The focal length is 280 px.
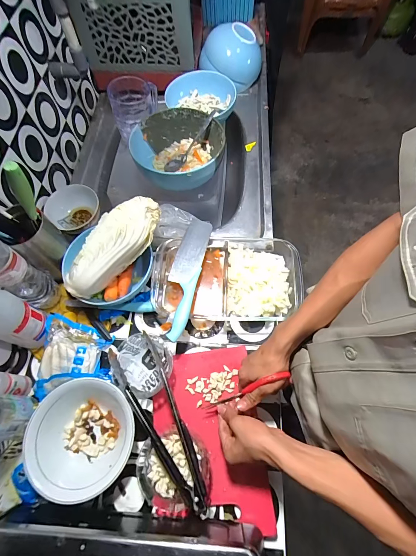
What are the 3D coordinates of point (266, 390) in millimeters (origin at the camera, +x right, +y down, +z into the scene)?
(88, 170, 421)

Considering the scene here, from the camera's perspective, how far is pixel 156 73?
0.71m

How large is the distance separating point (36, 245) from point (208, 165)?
0.35 m

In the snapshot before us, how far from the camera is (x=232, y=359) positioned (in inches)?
20.26

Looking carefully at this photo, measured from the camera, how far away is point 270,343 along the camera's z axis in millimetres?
429

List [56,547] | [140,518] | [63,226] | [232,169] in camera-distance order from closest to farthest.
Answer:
[56,547], [140,518], [63,226], [232,169]

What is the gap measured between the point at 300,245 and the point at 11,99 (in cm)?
128.3

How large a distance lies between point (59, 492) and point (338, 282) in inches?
19.97

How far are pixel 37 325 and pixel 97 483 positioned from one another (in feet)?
0.90

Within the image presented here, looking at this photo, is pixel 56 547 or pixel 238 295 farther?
pixel 238 295

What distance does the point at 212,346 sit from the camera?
1.777 feet

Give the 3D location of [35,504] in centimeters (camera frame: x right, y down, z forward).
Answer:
(-26.3, 34.5, 42.4)

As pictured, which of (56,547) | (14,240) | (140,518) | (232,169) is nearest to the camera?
(56,547)

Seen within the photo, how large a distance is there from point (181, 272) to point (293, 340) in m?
0.24

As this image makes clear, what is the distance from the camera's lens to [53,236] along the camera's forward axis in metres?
0.52

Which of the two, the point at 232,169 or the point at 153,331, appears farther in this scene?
the point at 232,169

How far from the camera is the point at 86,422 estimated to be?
0.48 m

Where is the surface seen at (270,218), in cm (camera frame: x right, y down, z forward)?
(13.8, -13.2, 62.1)

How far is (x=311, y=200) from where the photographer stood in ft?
5.15

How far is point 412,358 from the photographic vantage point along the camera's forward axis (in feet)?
0.81

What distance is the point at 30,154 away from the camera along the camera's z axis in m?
0.54

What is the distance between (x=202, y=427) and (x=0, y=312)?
14.74 inches

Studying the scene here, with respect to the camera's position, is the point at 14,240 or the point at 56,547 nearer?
the point at 56,547
